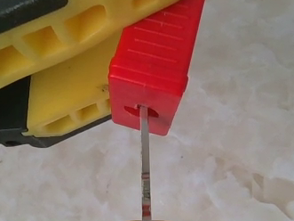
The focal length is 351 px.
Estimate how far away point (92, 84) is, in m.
0.12
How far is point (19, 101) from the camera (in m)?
0.13
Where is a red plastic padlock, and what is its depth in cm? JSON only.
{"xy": [156, 73], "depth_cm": 9.2}
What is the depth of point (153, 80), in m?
0.09
